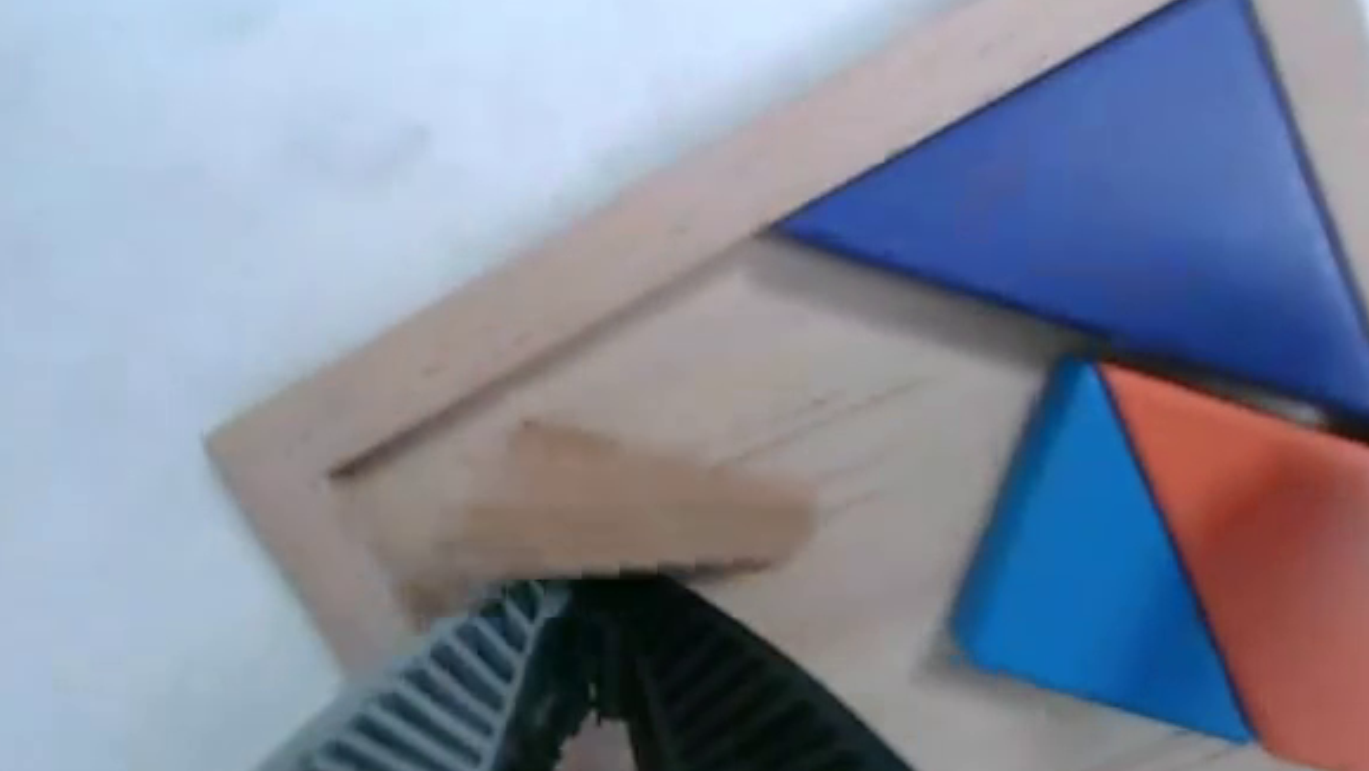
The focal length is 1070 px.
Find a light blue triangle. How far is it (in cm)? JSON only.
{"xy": [1072, 568], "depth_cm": 10.8}
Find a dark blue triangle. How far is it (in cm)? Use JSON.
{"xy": [1131, 178], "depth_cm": 10.1}
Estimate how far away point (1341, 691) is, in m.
0.111
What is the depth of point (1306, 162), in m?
0.101
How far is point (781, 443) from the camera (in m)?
0.113
